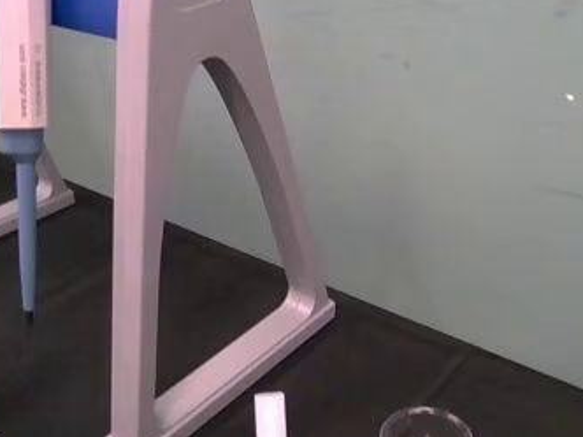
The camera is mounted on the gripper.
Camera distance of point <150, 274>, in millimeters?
310 millimeters

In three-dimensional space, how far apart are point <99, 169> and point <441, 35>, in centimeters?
65.8 centimeters

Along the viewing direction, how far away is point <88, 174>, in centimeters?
113.9 centimeters

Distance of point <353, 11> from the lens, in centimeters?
67.9 centimeters

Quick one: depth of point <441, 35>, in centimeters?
63.2 centimeters

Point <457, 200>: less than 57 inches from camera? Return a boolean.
true

